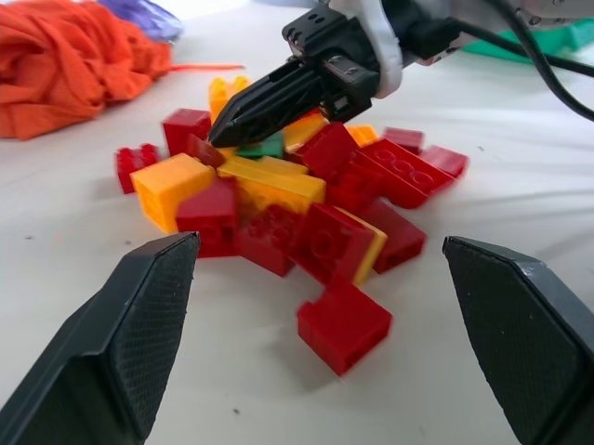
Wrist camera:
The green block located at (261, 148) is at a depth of 22.7 cm.
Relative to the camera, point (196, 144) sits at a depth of 24.0 cm.
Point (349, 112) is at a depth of 21.0 cm.
